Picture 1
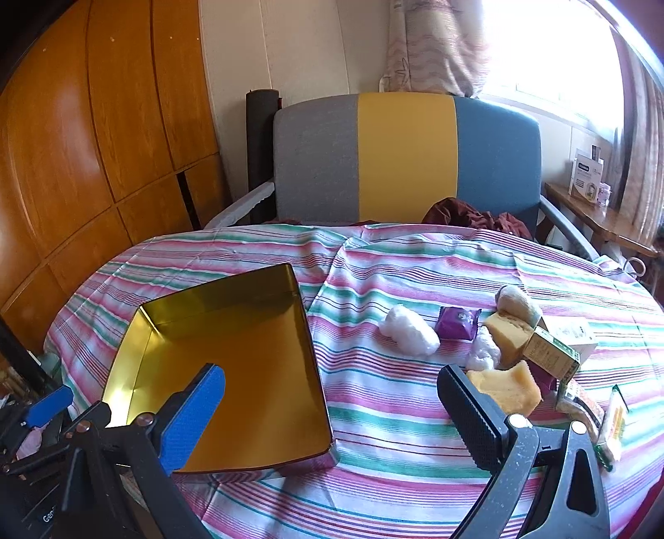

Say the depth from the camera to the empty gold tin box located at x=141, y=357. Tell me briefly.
Roughly 313 millimetres from the viewpoint.
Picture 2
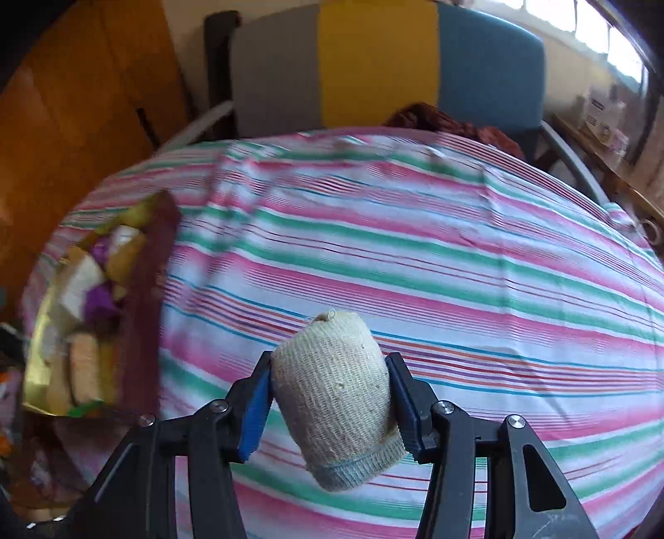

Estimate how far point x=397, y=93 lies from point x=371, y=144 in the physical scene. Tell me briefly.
It comes to 534 millimetres.
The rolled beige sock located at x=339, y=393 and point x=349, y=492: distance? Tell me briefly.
About 101 millimetres, straight-line.
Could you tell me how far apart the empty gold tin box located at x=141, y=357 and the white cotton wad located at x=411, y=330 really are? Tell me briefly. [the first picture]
About 397 millimetres.
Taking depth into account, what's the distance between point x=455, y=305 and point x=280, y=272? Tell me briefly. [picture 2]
158 millimetres or so.
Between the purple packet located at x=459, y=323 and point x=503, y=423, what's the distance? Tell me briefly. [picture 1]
My estimate is 238 millimetres.
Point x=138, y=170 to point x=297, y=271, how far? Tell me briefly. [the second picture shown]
They're about 585 millimetres apart.
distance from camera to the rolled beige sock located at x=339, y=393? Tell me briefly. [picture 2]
Approximately 93 millimetres.
